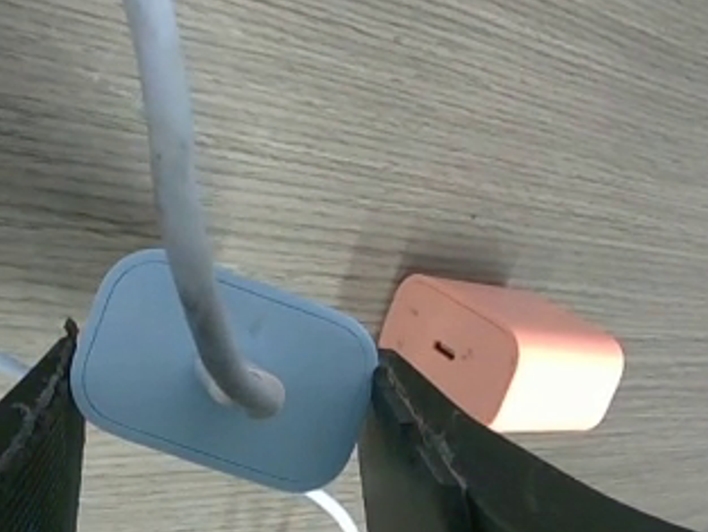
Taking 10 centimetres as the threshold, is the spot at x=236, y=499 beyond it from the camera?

Yes.

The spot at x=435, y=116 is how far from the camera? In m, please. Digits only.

0.215

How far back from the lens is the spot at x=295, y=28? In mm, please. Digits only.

182

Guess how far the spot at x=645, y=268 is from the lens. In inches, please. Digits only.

11.7

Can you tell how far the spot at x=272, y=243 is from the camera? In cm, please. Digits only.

20.0

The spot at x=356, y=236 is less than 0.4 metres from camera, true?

Yes.

